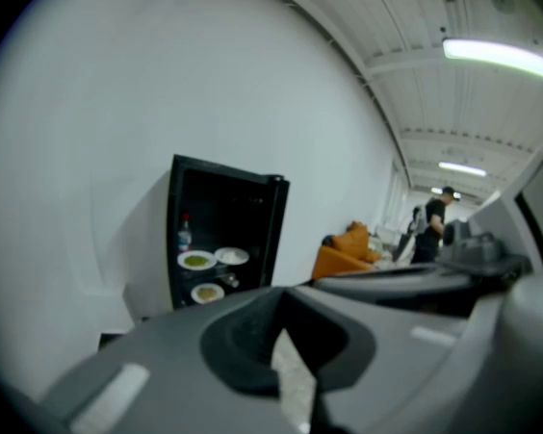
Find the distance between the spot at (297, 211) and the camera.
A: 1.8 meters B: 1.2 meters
B
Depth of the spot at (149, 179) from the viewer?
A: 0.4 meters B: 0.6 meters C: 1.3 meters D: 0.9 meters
B
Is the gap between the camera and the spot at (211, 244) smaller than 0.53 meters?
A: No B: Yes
A
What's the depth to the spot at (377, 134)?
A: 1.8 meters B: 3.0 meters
A
